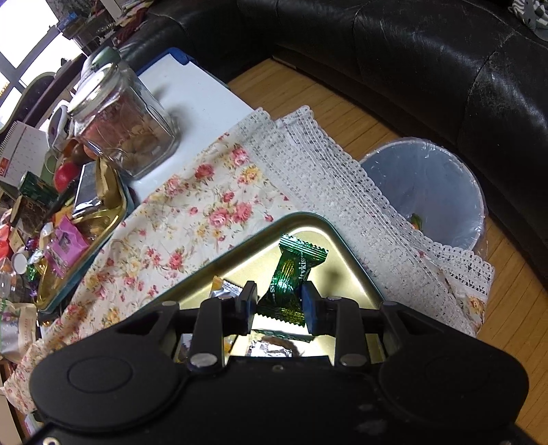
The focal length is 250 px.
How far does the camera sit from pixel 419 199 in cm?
39.9

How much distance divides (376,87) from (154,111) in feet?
1.573

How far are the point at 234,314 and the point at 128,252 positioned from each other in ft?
1.050

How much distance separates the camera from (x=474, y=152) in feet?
1.204

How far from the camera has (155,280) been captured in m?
0.313

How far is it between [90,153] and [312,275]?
0.518 meters

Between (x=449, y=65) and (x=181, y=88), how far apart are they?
0.549 metres

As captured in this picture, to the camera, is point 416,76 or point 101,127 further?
point 416,76

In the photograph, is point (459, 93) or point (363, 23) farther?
point (363, 23)

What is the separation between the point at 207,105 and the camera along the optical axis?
1.426ft

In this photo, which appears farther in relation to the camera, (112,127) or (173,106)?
(173,106)

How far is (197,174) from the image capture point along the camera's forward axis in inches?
13.00

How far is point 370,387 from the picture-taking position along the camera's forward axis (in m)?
0.047

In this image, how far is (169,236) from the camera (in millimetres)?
334

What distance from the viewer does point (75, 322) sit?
1.043 ft

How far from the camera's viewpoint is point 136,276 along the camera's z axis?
0.325m

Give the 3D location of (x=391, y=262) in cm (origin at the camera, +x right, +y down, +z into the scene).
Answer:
(11.4, 3.8, 24.3)

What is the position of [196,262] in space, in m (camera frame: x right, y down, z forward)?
(-0.106, 0.047, 0.307)

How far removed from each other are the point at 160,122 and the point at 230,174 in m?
0.162

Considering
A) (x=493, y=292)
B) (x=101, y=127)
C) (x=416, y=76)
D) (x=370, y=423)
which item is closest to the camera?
(x=370, y=423)

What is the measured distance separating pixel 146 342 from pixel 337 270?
0.721ft

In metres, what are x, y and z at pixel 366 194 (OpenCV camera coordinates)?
(0.101, -0.036, 0.289)

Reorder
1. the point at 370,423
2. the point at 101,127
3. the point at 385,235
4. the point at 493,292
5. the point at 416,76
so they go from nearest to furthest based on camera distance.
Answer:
the point at 370,423, the point at 385,235, the point at 101,127, the point at 416,76, the point at 493,292
